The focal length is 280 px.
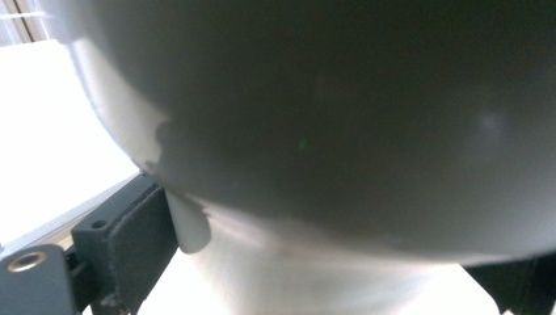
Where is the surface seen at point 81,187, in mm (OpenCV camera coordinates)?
(-136, 21, 197)

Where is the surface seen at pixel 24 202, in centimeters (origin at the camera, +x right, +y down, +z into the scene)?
(-16.2, 2.9, 18.0)

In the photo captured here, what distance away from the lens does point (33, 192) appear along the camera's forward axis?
18.9 cm

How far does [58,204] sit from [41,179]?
35 mm

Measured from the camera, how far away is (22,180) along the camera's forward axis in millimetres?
198

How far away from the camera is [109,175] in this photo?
0.687 feet

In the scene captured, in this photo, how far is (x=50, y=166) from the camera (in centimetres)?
21.2

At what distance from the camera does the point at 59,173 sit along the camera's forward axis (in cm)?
20.6

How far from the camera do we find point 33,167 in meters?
0.209

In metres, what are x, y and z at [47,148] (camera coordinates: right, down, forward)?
(-0.187, -0.007, 0.230)

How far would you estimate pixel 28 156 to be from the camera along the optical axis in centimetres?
21.9

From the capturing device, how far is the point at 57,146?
0.763 ft

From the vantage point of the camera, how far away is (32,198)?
0.603 feet
